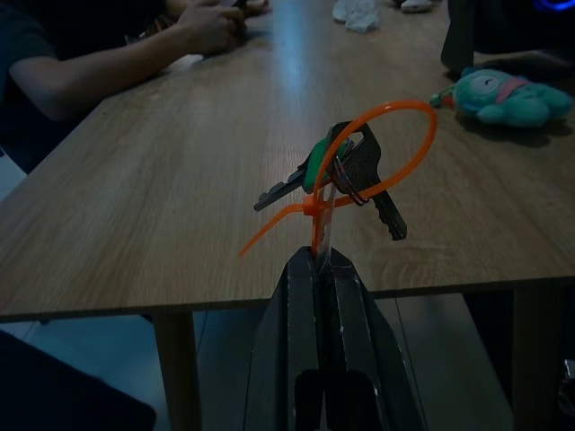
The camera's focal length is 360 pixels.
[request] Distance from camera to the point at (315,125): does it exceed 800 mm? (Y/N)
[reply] N.
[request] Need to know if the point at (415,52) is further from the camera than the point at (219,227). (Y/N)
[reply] Y.
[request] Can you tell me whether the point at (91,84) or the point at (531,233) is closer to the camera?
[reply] The point at (531,233).
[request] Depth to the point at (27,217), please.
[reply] 336 mm.
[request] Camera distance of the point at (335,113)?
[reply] 443 mm.
